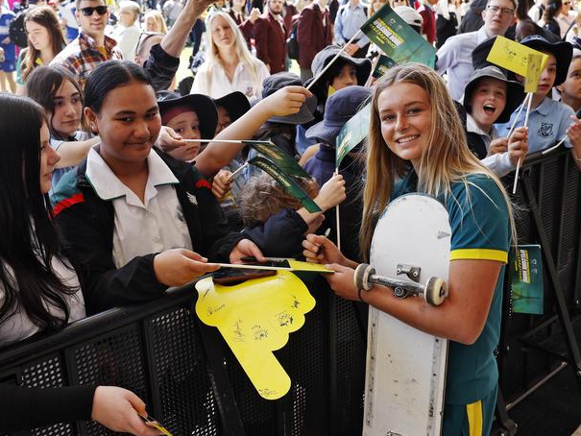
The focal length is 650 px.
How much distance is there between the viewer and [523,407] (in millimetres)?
3442

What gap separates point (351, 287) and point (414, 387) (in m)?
0.38

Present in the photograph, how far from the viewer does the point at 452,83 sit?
17.3 ft

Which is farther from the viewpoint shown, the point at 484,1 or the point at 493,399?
the point at 484,1

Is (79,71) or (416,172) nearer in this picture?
(416,172)

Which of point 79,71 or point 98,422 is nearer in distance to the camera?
point 98,422

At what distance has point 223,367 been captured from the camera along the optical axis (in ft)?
6.29

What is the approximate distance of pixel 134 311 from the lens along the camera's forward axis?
1.76 m

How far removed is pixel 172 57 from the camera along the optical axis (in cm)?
347

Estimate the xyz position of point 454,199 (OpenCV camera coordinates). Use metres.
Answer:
(0.47, -0.05, 1.86)

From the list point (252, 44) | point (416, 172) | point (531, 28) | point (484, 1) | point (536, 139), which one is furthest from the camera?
point (252, 44)

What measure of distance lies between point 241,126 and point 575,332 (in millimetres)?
2369

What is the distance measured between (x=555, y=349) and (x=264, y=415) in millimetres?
1960

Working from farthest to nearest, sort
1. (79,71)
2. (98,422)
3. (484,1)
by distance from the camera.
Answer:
1. (484,1)
2. (79,71)
3. (98,422)

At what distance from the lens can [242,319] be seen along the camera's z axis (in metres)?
1.83

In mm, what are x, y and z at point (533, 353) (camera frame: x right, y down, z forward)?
(1363, 762, 3609)

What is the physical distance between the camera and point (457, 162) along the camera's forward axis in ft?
6.42

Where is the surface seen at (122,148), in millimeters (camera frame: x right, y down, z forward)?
(-553, -229, 2133)

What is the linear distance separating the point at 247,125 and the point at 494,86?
1.60 metres

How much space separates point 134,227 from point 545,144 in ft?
8.18

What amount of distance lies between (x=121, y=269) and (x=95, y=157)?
0.47m

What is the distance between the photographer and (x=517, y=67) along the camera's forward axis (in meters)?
2.82

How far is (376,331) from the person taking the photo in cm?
211
